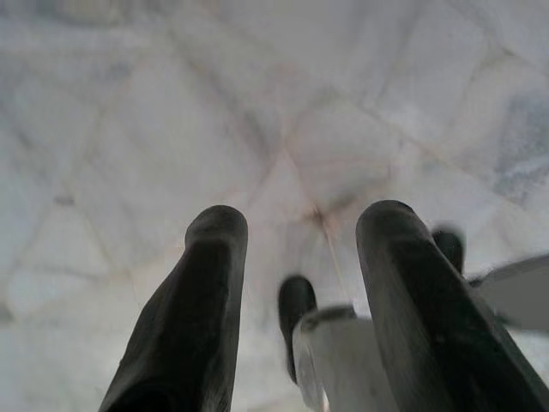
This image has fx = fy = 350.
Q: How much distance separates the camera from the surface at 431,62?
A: Measured from the camera, the surface at 431,62 is 25.2 in away.
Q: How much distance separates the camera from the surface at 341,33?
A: Measured from the camera, the surface at 341,33 is 24.8 in away.
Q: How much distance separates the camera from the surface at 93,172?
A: Measured from the camera, the surface at 93,172 is 24.0 in away.
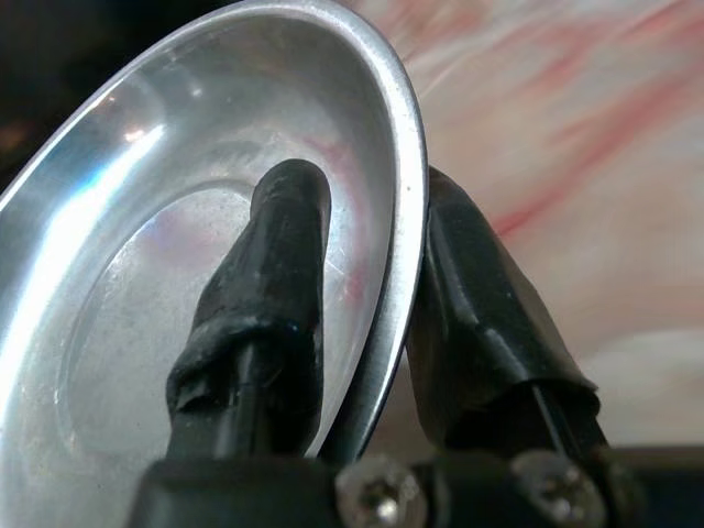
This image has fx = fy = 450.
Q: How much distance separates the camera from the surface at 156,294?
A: Measured from the camera, the surface at 156,294 is 6.2 in away.
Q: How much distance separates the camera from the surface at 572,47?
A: Measured from the camera, the surface at 572,47 is 9.7 in away.
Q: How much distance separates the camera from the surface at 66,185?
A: Measured from the camera, the surface at 66,185 is 7.4 in away.
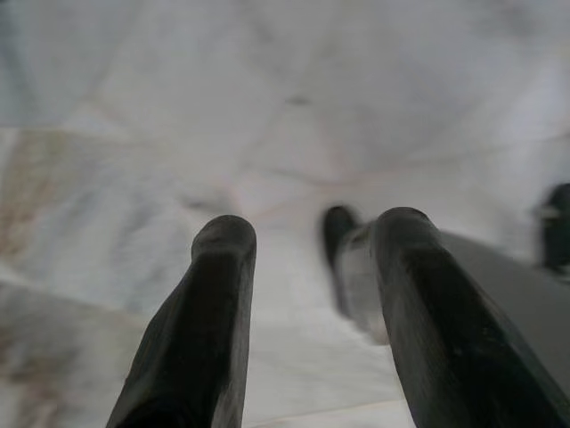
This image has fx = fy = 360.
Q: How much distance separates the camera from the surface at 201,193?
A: Measured from the camera, the surface at 201,193 is 24.8 in away.
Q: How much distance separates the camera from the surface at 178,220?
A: Measured from the camera, the surface at 178,220 is 25.2 in away.
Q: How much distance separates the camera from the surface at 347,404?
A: Measured from the camera, the surface at 347,404 is 25.5 in away.
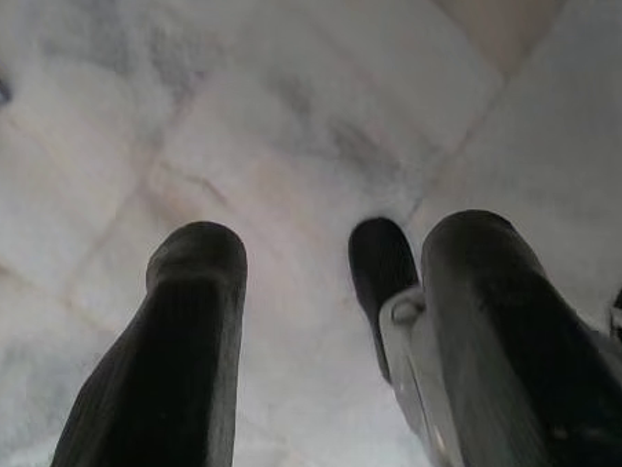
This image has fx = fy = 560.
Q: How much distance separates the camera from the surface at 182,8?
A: Measured from the camera, the surface at 182,8 is 24.6 in away.
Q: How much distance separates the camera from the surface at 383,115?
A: Measured from the camera, the surface at 383,115 is 24.5 in away.
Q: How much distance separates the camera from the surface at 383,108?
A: Measured from the camera, the surface at 383,108 is 24.5 in away.
